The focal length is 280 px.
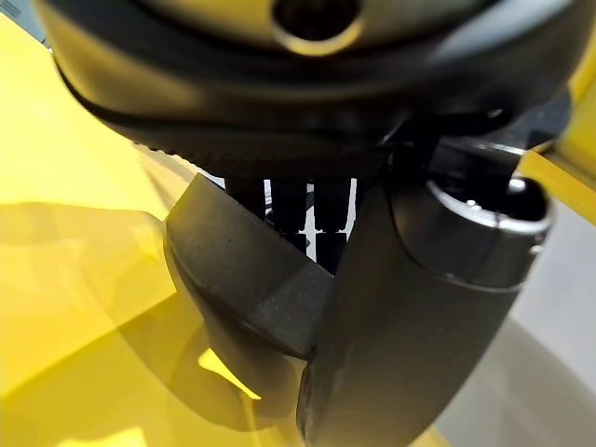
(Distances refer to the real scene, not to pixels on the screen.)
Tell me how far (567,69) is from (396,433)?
0.09 metres

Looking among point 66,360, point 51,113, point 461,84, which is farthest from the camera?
point 51,113

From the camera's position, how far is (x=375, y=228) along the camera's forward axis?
59 millimetres

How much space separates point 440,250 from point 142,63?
60 mm

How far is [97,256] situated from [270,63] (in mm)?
85

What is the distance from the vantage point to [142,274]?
0.318 ft

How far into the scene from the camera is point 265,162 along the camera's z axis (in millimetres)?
70

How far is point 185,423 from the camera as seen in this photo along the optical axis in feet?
0.24

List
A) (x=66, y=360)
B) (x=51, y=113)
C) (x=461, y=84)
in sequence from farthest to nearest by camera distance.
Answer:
(x=51, y=113)
(x=66, y=360)
(x=461, y=84)

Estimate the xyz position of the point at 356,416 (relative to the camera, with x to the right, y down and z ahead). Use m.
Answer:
(0.012, 0.049, 0.077)

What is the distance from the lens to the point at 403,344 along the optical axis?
0.210ft

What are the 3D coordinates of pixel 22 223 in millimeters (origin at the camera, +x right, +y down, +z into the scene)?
(-84, -4, 82)

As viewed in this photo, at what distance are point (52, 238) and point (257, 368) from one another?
0.08 m

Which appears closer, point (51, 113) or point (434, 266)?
point (434, 266)

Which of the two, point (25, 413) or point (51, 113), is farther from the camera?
point (51, 113)

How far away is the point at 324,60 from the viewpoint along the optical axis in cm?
4.5

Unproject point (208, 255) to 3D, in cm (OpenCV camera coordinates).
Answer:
(-3.5, 0.7, 9.6)

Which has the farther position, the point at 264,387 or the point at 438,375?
the point at 264,387

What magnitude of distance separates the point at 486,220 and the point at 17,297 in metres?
0.11

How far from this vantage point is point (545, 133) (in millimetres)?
55

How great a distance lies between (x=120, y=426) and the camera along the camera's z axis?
65mm

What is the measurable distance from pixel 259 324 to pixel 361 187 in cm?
5.3

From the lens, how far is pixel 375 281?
61mm
